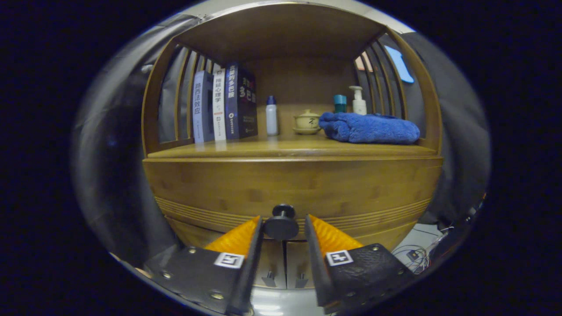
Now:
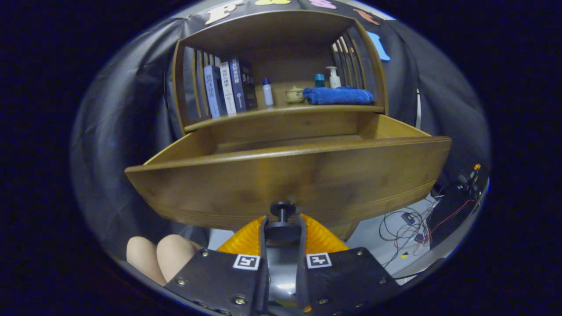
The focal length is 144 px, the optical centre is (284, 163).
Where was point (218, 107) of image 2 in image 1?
[203, 130]
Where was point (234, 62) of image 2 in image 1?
[232, 69]
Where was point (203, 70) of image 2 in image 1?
[193, 76]
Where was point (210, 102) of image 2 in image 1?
[194, 121]
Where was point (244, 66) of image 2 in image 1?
[245, 77]
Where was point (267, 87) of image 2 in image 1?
[271, 108]
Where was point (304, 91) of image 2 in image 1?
[322, 117]
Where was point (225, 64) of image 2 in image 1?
[222, 71]
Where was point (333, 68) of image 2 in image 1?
[357, 89]
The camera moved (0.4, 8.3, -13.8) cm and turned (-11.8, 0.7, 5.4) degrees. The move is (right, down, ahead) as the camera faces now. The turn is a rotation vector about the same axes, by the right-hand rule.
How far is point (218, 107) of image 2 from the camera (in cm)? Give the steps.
Match in image 1: (203, 130)
Lens distortion: too large to triangulate
Depth by eye ≈ 44.1 cm
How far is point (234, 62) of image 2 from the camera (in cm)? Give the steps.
Match in image 1: (232, 69)
Lens distortion: too large to triangulate
Depth by eye ≈ 36.2 cm
